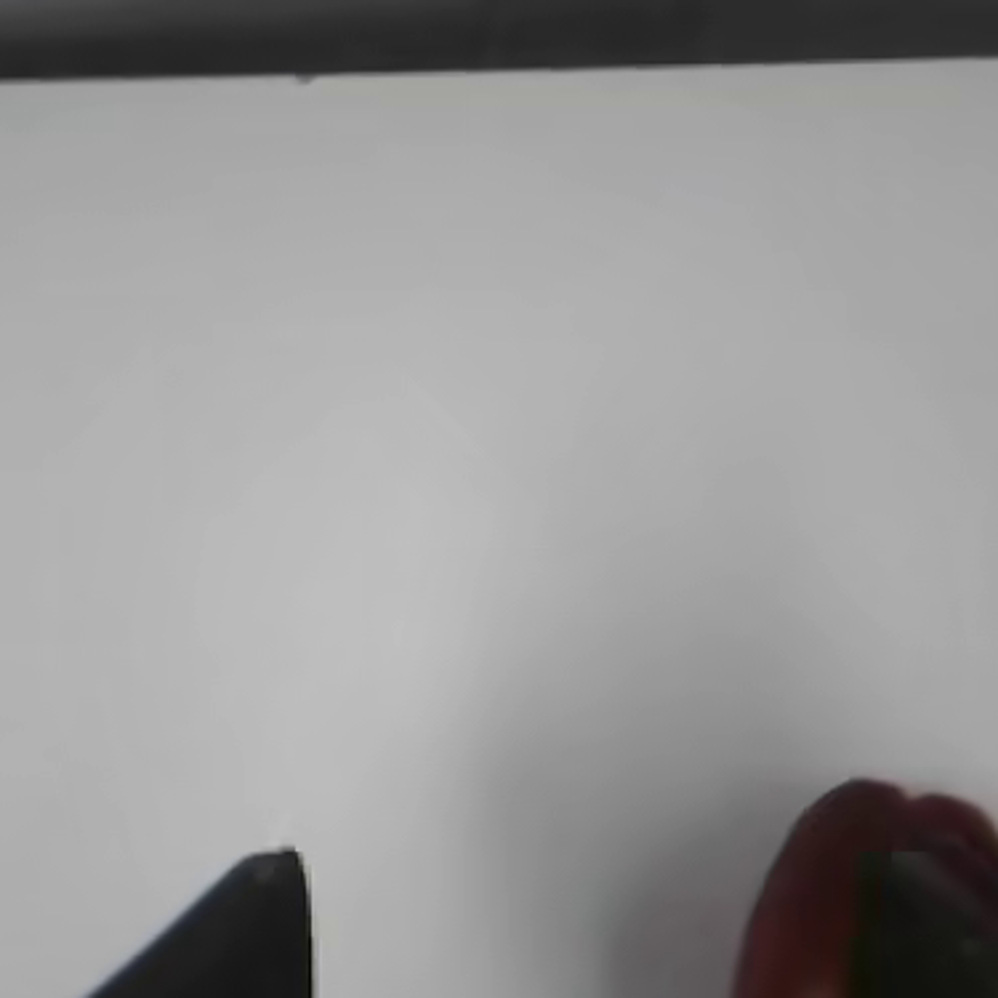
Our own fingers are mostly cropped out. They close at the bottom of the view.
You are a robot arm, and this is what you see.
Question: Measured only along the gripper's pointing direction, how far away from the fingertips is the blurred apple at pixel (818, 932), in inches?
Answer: 5.5

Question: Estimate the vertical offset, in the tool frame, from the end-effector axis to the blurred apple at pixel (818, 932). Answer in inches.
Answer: down: 3.7

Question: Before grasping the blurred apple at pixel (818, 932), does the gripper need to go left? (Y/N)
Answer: N.

